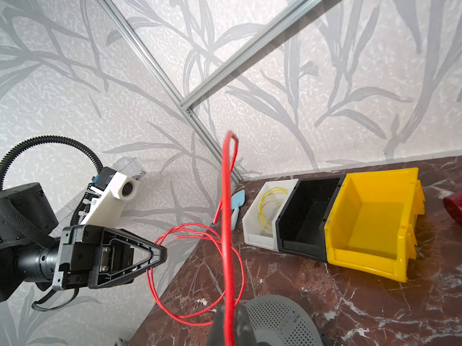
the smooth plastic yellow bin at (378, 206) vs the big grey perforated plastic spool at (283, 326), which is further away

smooth plastic yellow bin

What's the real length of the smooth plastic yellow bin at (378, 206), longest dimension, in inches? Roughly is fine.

7

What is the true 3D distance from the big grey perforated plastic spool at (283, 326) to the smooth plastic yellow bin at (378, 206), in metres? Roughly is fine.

0.31

